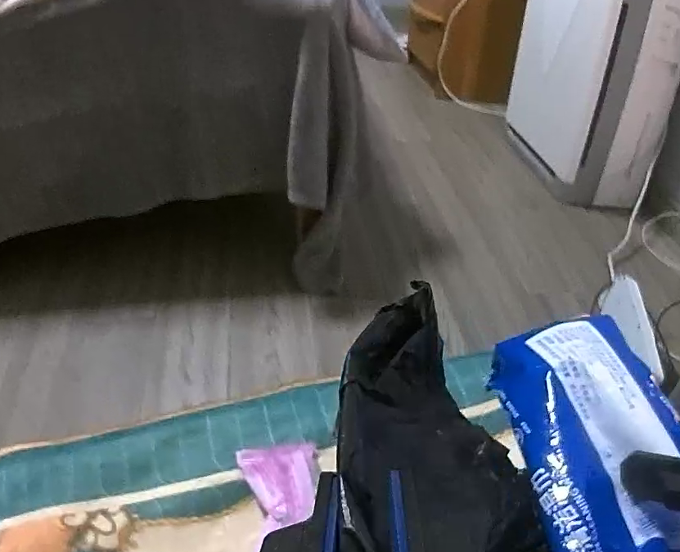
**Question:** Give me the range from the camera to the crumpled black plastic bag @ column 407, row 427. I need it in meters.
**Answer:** About 0.149 meters.

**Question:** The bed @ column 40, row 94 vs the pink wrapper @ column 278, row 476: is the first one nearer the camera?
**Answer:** No.

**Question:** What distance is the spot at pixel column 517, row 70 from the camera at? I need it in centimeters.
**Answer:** About 120.5 centimeters.

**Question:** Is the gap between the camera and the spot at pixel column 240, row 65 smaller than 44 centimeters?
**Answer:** No.

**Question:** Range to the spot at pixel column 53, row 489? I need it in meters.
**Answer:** About 0.259 meters.

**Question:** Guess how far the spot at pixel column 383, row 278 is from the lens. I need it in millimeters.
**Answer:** About 812 millimeters.

